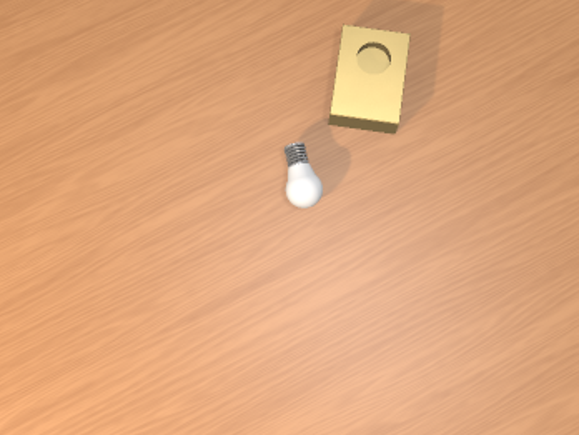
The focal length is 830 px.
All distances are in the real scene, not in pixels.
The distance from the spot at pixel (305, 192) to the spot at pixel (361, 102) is 3 inches.
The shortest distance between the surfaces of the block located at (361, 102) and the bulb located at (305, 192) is 1 inch.
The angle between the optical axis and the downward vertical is 12 degrees.
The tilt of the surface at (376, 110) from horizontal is 2 degrees.
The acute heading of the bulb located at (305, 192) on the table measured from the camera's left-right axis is 78 degrees.
